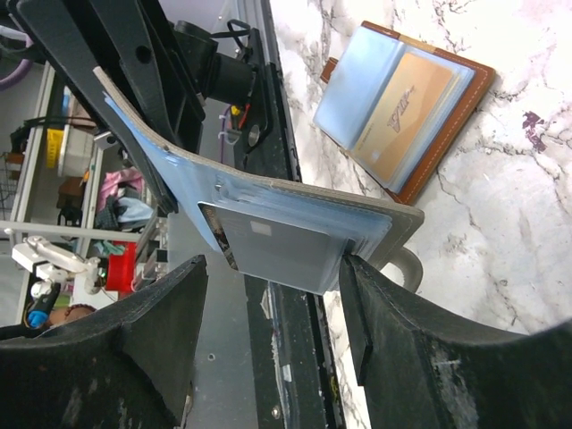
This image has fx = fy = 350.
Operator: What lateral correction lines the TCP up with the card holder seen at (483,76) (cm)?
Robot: right 12.6 centimeters
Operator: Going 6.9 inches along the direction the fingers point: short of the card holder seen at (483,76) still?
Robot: nope
